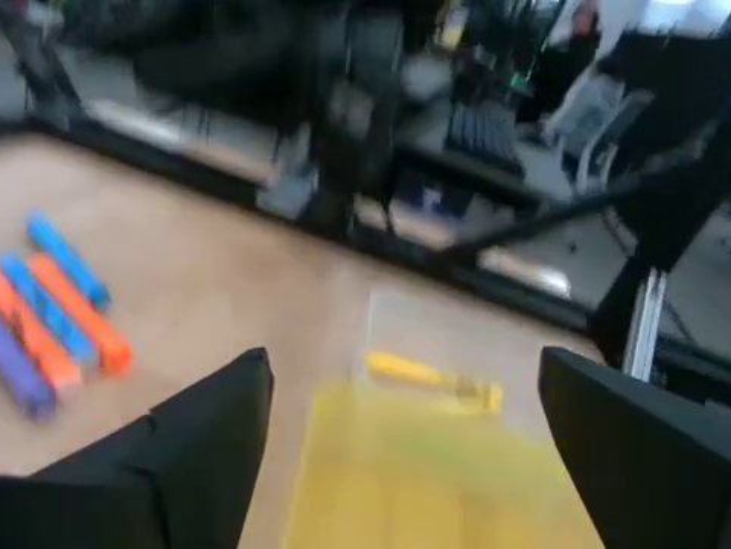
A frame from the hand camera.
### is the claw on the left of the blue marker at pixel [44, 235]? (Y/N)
N.

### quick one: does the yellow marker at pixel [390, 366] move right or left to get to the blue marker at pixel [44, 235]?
Left.

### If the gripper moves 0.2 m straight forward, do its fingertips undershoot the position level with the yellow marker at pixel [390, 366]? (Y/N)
Y.

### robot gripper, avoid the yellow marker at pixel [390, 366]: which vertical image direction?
Up.

